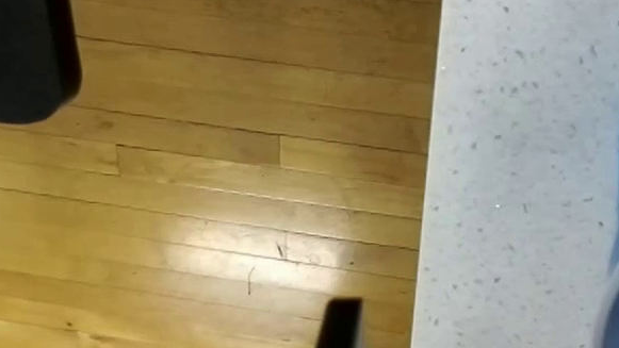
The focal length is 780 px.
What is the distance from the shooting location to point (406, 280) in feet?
4.401

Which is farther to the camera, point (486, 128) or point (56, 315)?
point (56, 315)

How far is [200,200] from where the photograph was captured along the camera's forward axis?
138.6 cm

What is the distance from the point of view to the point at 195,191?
1.380 meters

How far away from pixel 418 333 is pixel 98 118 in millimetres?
1132

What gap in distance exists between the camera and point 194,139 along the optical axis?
1333 mm

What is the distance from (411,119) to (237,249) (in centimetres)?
41.5

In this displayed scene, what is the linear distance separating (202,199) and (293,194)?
0.538 feet

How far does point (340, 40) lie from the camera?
118.6cm

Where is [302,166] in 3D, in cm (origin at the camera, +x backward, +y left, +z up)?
(-130.1, 1.0, 1.1)

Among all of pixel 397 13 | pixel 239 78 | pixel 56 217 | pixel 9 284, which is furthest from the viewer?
pixel 9 284

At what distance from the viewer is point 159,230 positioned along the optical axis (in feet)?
4.719

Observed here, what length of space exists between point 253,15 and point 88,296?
2.213 ft

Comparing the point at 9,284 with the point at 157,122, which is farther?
the point at 9,284

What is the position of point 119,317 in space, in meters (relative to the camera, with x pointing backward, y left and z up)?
(-1.556, 0.360, -0.280)

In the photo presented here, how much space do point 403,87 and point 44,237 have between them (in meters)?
0.747

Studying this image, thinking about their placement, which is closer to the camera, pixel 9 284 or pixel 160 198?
pixel 160 198

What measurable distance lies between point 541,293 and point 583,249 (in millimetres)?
25

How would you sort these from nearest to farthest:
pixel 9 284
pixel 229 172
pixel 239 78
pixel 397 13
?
pixel 397 13 → pixel 239 78 → pixel 229 172 → pixel 9 284

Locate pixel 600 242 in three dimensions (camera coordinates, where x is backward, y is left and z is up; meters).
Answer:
(-0.271, -0.106, -0.024)

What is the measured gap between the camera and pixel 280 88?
1248mm

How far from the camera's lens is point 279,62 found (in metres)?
1.227

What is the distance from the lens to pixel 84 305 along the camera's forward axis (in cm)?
156.8
